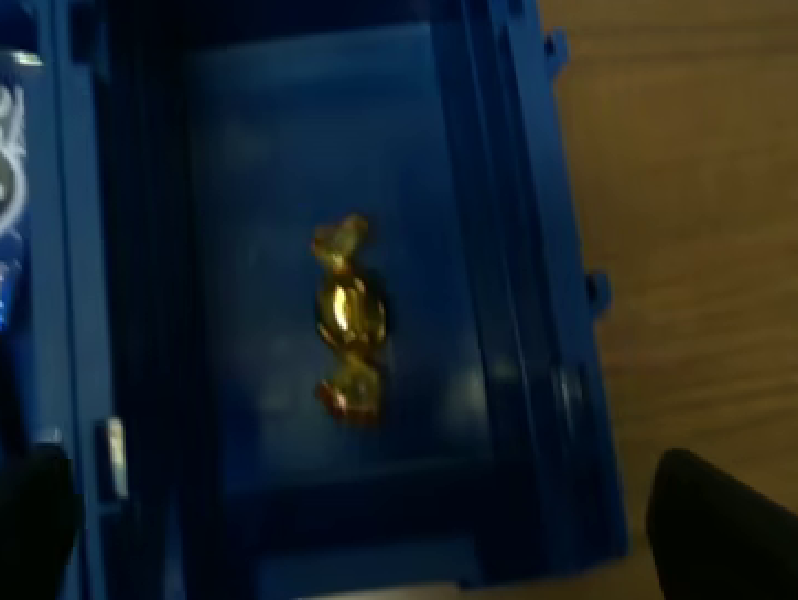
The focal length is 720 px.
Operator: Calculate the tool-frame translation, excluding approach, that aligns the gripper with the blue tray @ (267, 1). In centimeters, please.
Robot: left 3.2; up 3.3
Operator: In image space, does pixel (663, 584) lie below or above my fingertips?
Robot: below
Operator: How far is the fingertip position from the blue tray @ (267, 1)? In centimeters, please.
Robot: 14.7
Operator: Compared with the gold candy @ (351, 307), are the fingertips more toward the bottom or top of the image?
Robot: bottom
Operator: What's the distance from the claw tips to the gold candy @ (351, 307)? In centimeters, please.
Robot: 10.6
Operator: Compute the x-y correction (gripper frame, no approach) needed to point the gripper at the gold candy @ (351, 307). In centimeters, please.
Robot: left 0.7; down 4.3
